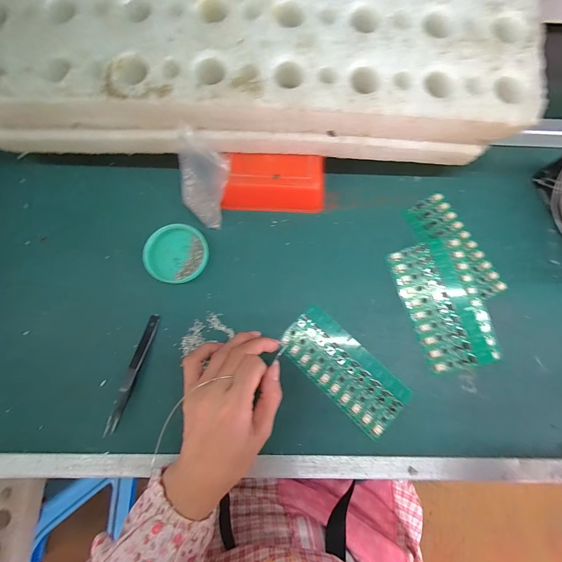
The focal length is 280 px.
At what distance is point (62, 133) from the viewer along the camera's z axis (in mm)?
299

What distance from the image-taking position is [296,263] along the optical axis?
12.86 inches

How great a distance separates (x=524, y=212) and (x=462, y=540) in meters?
1.096

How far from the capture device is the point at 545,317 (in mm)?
308

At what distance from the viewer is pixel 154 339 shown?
0.298 metres

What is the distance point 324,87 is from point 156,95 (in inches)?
5.96

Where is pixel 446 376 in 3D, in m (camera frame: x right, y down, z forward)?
(0.176, 0.102, 0.292)

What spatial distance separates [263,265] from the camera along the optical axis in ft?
1.065

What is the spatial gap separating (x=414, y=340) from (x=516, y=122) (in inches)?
9.23

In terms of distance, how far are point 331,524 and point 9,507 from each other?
48.9 centimetres

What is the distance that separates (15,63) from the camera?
260mm

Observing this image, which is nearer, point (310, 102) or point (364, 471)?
point (310, 102)

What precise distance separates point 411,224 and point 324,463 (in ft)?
0.923

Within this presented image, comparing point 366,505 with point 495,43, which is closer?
point 495,43

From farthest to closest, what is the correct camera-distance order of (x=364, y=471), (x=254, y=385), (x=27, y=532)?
(x=27, y=532) → (x=364, y=471) → (x=254, y=385)

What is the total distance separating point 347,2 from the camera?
0.249 m

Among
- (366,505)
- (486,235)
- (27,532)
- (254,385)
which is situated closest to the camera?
(254,385)

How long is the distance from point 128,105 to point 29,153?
0.651ft

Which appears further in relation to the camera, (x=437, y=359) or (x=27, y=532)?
(x=27, y=532)

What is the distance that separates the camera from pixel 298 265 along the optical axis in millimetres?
326

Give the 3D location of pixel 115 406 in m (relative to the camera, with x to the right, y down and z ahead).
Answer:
(-0.160, 0.122, 0.274)

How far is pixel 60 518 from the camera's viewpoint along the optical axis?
570 mm

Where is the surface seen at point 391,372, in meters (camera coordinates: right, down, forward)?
(0.118, 0.097, 0.294)
